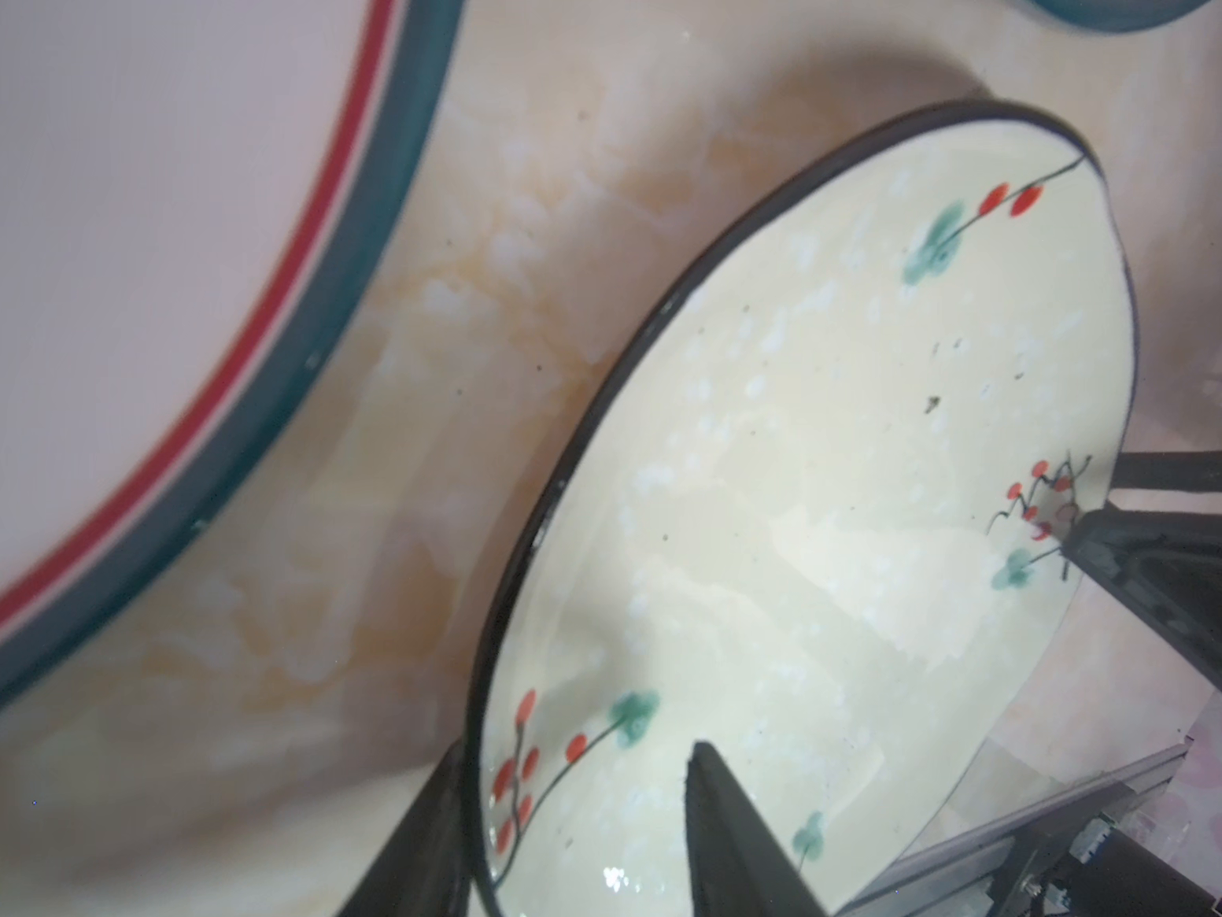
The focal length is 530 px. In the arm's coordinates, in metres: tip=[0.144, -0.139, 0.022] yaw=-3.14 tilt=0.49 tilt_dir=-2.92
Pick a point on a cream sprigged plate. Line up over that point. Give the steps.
Cream sprigged plate: at (791, 582)
Going straight down, the gripper lands at: (563, 756)
Error right in the picture ~ 0.060 m
Error up in the picture ~ 0.016 m
Picture right, in the arm's axes = (cos(yaw), sin(yaw)) = (cos(-3.14), sin(-3.14)) = (-1.000, -0.002)
Picture up, in the arm's axes = (-sin(yaw), cos(yaw)) = (0.002, -1.000)
Move = error right * picture right + error up * picture up = 0.060 * (-1.000, -0.002) + 0.016 * (0.002, -1.000) = (-0.060, -0.016) m
Goal = tip + move = (0.144, -0.139) + (-0.060, -0.016) = (0.084, -0.155) m
Distance to move = sqrt((-0.060)**2 + (-0.016)**2) = 0.062 m
Lined up already (within 0.02 m)? 0.062 >= 0.02, so no
